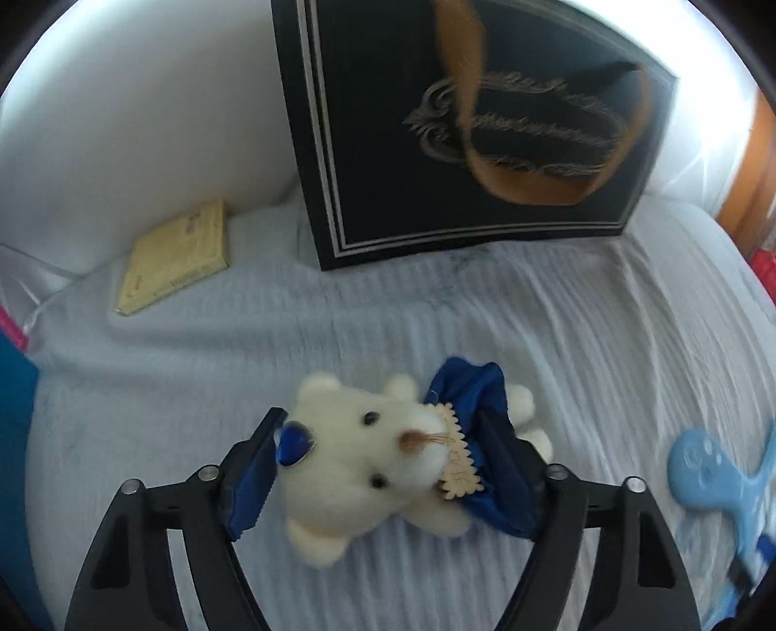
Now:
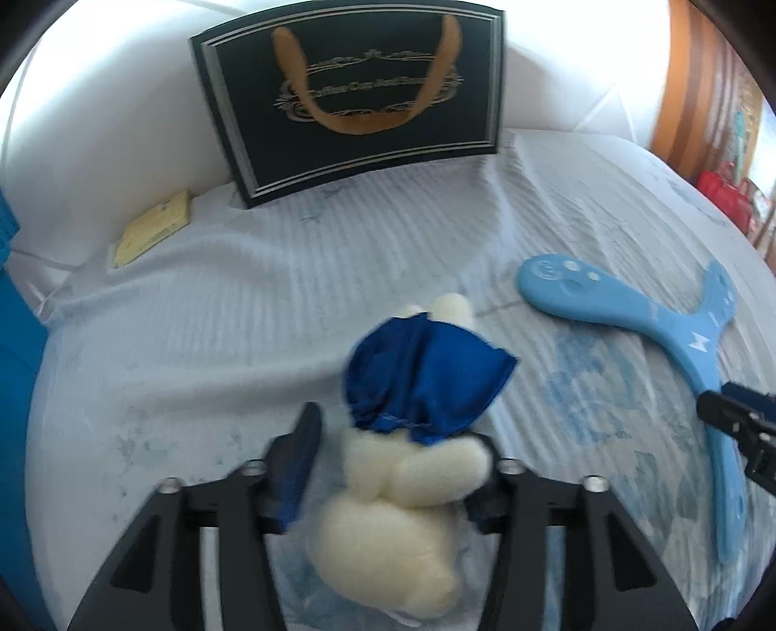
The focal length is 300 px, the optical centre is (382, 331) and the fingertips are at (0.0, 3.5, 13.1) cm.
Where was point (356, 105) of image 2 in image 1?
[514, 152]
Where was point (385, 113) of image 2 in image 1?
[551, 179]
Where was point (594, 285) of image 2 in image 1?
[717, 470]
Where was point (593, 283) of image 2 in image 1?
[717, 469]
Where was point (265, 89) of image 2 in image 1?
[398, 90]
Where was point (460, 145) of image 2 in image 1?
[596, 224]
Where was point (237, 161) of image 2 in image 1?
[324, 198]
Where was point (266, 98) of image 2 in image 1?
[395, 107]
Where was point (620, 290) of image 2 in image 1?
[729, 472]
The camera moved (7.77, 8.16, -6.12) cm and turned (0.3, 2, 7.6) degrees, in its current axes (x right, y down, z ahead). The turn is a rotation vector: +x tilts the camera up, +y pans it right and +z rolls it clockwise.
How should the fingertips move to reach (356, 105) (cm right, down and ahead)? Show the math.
In image 1: (514, 152)
Lens distortion: too large to triangulate
Depth by eye ~ 19.4 cm
Right of the camera ~ -2.1 cm
Down from the camera ~ -18.5 cm
From the fingertips = (right, down, depth) - fingertips = (-2.1, -18.5, 19.4) - (0.0, 3.5, 13.1) = (-2.1, -22.0, 6.3) cm
Would the fingertips close on that exact spot? no
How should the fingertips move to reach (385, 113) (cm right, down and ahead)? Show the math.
In image 1: (551, 179)
Lens distortion: too large to triangulate
Depth by eye ~ 20.6 cm
Right of the camera ~ 0.3 cm
Down from the camera ~ -18.5 cm
From the fingertips = (right, down, depth) - fingertips = (0.3, -18.5, 20.6) - (0.0, 3.5, 13.1) = (0.3, -22.0, 7.5) cm
Would the fingertips close on that exact spot? no
